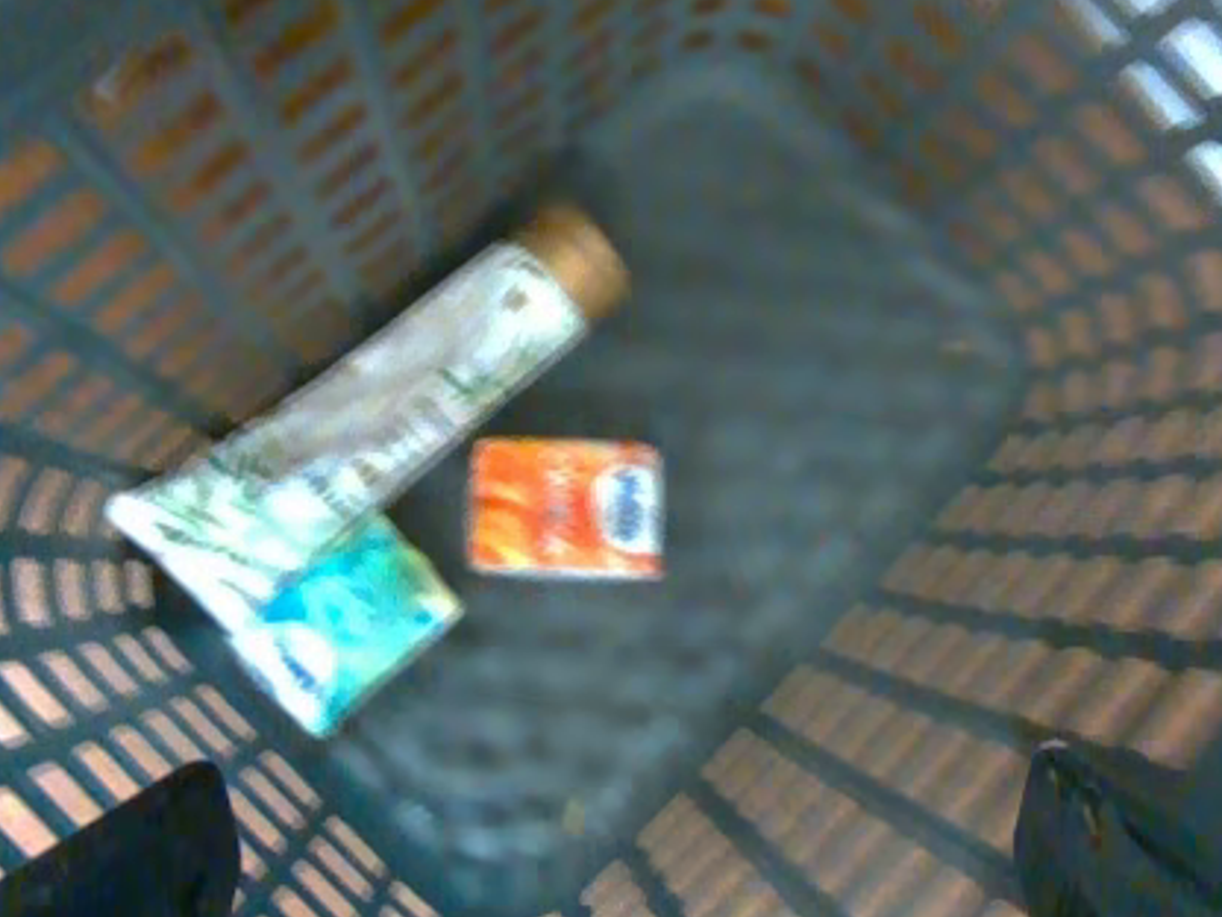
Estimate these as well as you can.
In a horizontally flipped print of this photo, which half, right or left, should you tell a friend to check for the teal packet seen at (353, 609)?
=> right
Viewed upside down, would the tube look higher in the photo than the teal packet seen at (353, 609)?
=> no
